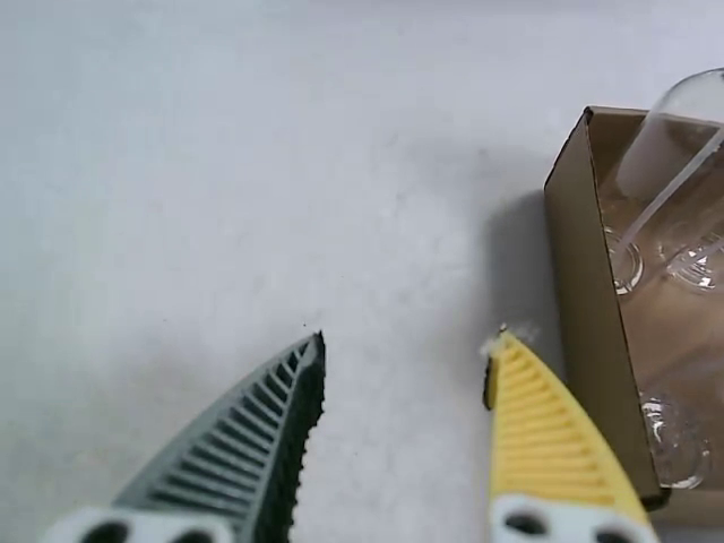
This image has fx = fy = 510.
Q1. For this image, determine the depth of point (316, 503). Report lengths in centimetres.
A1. It's roughly 18.5 cm from the lens.

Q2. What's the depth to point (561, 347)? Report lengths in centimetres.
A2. About 22.5 cm from the camera.

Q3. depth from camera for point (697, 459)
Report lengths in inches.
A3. It's roughly 7.7 in from the lens.

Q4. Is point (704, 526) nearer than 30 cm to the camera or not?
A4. yes

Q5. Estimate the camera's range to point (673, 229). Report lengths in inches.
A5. About 9.9 in from the camera.

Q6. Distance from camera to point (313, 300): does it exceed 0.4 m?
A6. no

